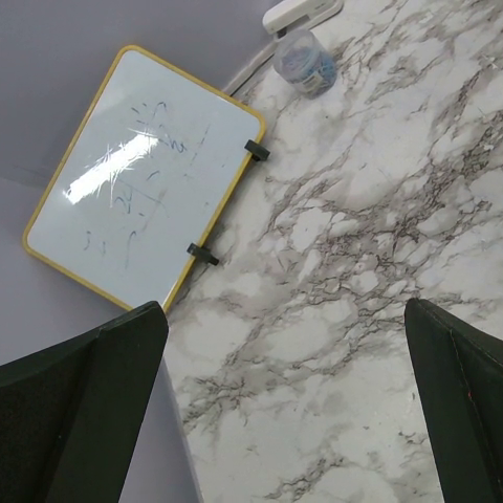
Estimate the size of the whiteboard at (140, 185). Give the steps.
Actual size ~ 29.7 cm
Edges: (86, 285), (198, 81)
Size in the image = sqrt((198 - 86)**2 + (285 - 81)**2) = 233 px
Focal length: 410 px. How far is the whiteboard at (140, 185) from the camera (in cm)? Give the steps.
Depth = focal length * actual size / size in the image = 410 * 29.7 / 233 = 52.3 cm
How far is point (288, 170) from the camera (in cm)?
50.6
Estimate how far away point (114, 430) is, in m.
0.108
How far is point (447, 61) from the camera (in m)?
0.428
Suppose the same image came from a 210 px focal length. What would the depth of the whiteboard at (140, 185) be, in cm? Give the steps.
Depth = focal length * actual size / size in the image = 210 * 29.7 / 233 = 26.8 cm
